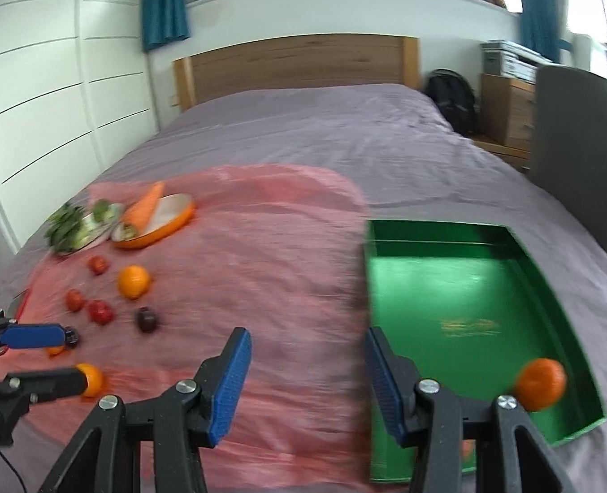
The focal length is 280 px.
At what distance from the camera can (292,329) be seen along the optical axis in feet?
0.798

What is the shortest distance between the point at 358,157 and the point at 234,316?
0.521 metres

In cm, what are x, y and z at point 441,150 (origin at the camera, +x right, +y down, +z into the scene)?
(39.6, -28.3, 69.6)

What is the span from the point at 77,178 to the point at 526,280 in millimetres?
1674

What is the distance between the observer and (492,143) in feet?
4.020

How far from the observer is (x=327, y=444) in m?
0.159

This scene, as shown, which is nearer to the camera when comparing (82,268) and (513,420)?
(513,420)

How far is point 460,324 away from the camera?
9.20 inches

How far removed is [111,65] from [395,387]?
1.951m

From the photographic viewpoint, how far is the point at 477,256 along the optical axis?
315mm

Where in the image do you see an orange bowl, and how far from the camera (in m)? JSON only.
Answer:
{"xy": [176, 223], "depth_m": 0.428}

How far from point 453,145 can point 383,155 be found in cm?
28.2

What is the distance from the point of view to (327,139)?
78.9 cm

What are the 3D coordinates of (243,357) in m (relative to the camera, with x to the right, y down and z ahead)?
(-0.023, 0.042, 0.098)

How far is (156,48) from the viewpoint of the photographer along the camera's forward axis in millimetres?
1375

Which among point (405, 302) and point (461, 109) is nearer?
point (405, 302)

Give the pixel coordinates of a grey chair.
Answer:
(584, 149)

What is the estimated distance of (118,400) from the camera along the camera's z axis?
5.9 centimetres

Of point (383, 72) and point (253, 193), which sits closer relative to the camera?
point (253, 193)

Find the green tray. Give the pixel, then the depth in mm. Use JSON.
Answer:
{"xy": [472, 284], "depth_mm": 276}
